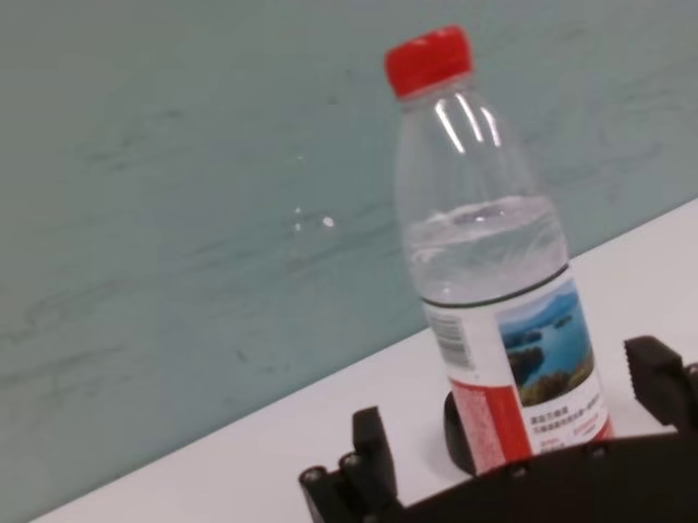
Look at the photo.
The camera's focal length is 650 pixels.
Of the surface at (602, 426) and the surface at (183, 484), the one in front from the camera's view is the surface at (602, 426).
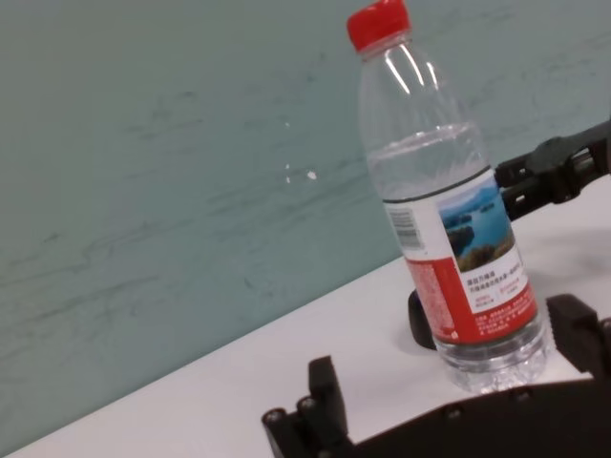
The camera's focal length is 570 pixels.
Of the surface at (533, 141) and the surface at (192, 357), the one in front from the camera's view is the surface at (192, 357).
